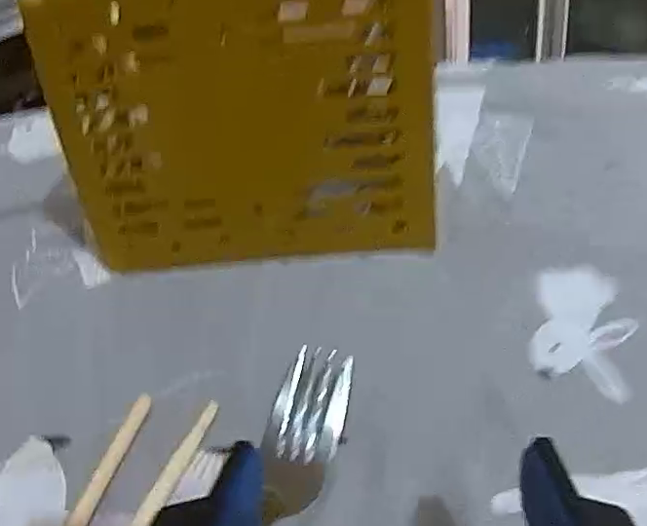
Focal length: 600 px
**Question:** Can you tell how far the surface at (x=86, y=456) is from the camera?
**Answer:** The depth is 19.0 cm.

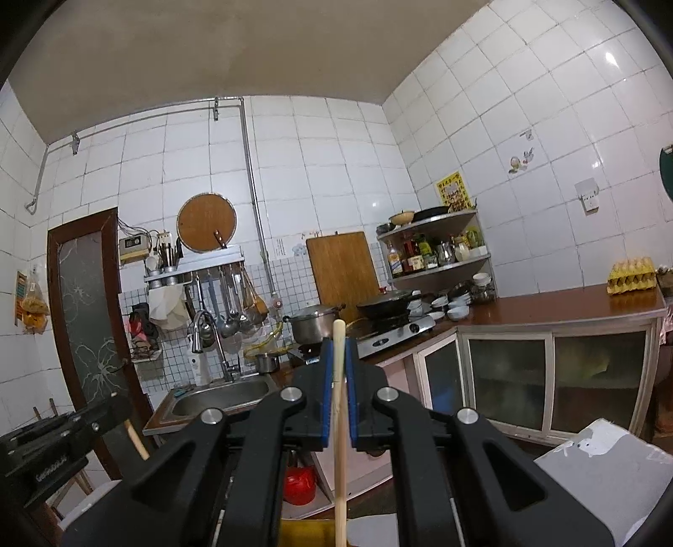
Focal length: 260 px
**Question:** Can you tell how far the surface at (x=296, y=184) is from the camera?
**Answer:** The depth is 166.7 cm.

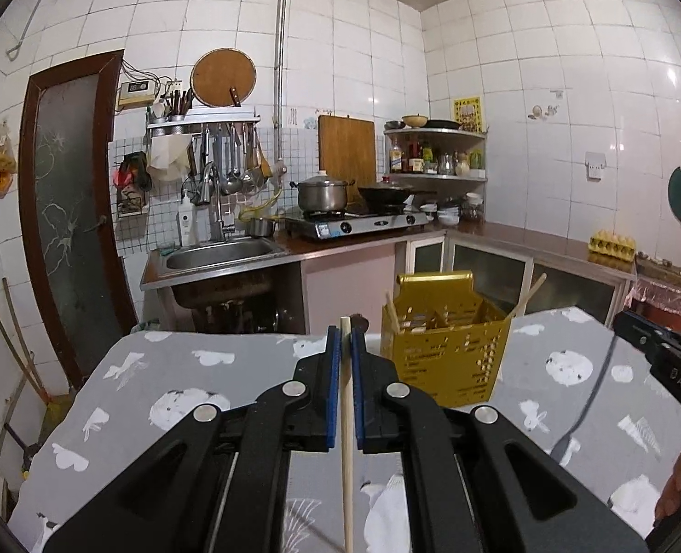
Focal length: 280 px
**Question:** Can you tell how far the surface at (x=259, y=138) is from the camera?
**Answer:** The depth is 140.2 cm.

